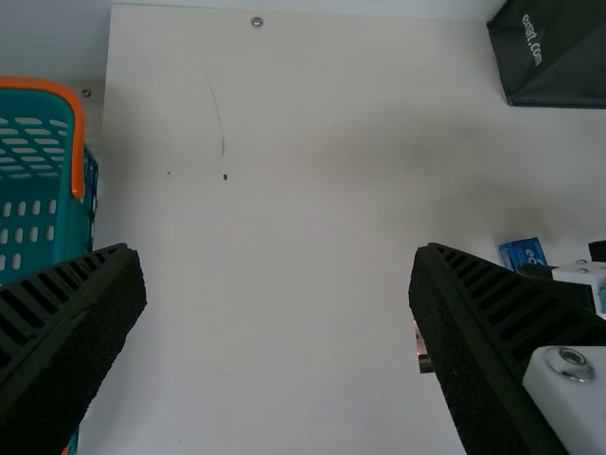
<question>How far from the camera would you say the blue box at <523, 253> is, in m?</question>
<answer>~0.388 m</answer>
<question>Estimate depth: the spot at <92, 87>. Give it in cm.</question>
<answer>~49.7 cm</answer>
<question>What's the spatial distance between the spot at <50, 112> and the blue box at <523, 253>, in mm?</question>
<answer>~508 mm</answer>
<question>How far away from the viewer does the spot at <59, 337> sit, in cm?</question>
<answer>~7.5 cm</answer>
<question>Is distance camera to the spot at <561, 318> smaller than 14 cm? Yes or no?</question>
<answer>Yes</answer>
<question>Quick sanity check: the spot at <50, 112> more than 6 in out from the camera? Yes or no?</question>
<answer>Yes</answer>
